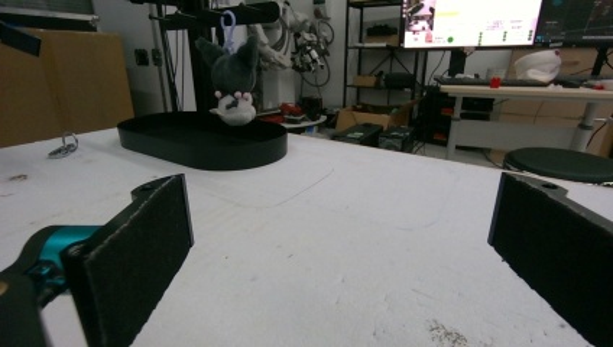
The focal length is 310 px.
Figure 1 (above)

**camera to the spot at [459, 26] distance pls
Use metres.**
1.50 meters

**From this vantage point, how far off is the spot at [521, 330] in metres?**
0.16 meters

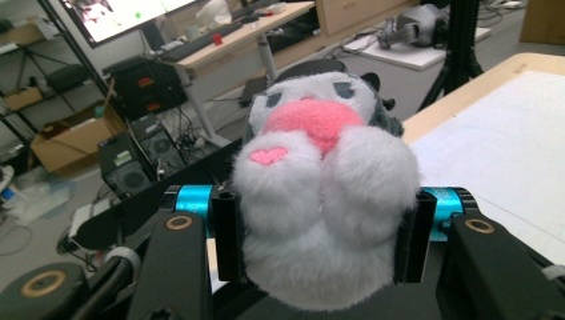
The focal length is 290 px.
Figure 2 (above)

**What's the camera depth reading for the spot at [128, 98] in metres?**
2.42 meters

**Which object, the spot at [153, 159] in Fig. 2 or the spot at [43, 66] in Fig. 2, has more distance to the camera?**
the spot at [43, 66] in Fig. 2

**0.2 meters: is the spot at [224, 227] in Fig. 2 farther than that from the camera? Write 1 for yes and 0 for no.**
0

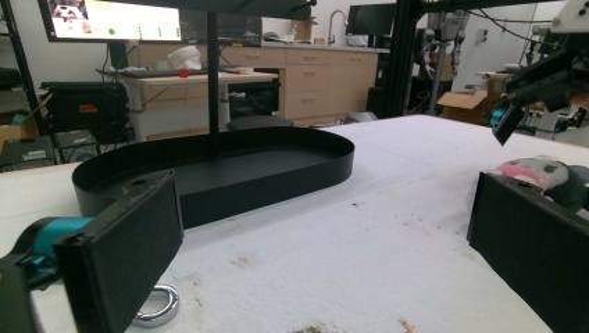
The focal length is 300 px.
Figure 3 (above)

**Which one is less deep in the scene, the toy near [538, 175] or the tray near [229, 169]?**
the toy

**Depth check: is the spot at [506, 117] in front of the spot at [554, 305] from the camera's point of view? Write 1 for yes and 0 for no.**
0

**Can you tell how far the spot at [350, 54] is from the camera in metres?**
3.41 meters

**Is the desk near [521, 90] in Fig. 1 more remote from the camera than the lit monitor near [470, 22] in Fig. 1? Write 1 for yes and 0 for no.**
0

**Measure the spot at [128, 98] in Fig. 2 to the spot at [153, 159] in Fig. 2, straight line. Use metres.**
1.21 meters

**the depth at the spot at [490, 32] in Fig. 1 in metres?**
1.46 meters

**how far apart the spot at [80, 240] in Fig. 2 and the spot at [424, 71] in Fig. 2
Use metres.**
2.20 meters

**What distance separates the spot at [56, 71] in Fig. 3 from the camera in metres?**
2.44 meters

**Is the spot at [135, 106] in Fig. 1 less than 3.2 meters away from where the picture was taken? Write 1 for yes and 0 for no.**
1

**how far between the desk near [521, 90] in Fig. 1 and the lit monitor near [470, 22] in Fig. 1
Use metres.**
0.48 meters

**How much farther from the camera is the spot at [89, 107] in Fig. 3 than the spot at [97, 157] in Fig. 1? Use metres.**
1.91 meters

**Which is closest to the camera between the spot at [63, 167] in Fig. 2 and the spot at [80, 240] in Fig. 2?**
the spot at [80, 240] in Fig. 2

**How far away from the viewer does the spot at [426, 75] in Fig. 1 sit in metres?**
3.01 meters

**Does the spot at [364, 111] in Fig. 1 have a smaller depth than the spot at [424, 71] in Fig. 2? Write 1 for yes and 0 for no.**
0

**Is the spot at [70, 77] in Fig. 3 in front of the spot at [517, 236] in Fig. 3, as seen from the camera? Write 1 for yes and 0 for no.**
0

